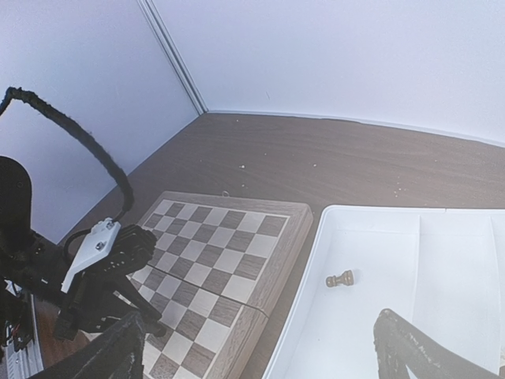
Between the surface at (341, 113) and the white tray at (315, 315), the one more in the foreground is the white tray at (315, 315).
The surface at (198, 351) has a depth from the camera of nine inches.
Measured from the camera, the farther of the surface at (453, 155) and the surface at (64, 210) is the surface at (64, 210).
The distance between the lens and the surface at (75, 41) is twenty-one inches.
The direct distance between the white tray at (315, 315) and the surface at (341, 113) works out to sixteen inches.
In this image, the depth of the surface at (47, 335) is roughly thirteen inches.
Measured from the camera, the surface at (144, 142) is thirty inches away.
